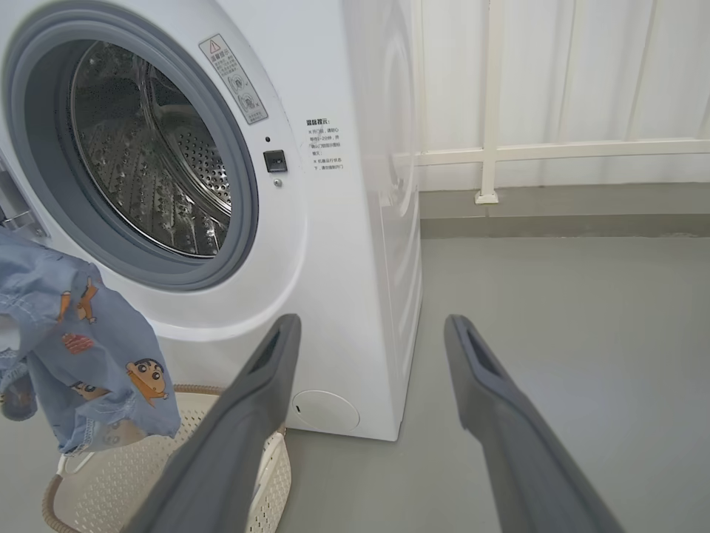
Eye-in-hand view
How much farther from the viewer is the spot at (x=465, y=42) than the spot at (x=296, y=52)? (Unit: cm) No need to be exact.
Around 68 cm
